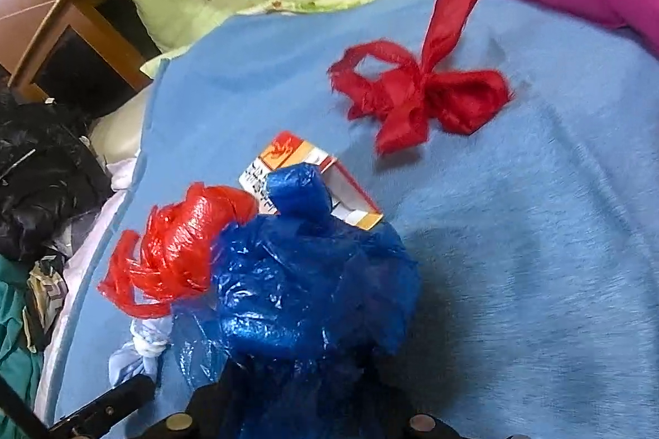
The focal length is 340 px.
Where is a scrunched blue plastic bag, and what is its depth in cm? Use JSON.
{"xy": [313, 292], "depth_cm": 9.7}
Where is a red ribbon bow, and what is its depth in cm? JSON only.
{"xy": [409, 93], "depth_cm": 18.7}
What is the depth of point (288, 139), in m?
0.20
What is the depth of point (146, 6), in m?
0.68
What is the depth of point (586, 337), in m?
0.10
